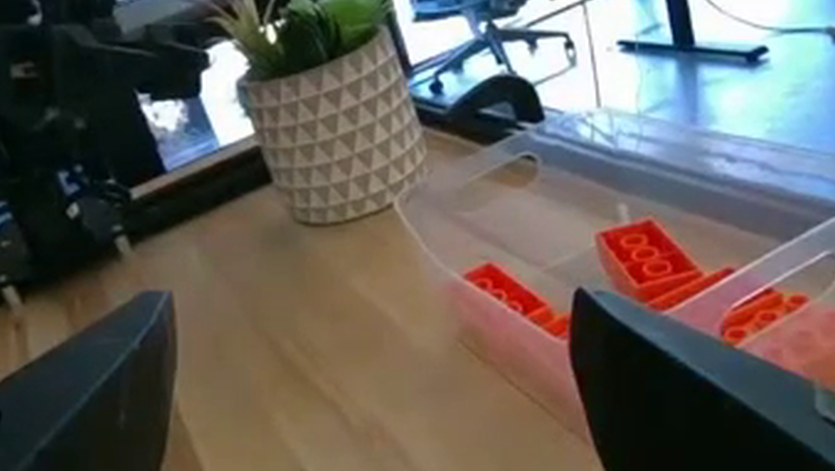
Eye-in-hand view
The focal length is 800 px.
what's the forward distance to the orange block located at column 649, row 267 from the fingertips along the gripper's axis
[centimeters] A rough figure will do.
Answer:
26 centimetres
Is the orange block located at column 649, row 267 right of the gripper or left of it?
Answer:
Right
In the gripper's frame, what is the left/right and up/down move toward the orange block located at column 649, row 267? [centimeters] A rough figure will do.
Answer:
16 centimetres to the right, 12 centimetres down
